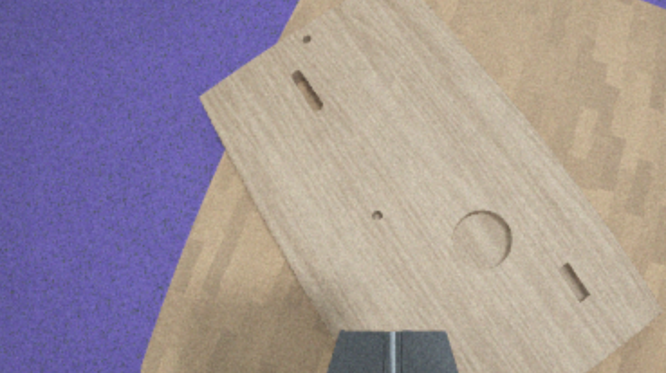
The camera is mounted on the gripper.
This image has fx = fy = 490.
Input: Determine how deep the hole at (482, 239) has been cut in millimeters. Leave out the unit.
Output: 7
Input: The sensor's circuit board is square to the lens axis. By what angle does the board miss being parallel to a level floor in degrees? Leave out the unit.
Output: 21
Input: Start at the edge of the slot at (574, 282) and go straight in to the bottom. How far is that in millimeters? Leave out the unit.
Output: 6
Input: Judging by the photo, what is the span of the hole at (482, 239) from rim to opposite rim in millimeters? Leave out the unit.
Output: 25
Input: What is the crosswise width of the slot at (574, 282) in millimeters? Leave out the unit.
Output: 6
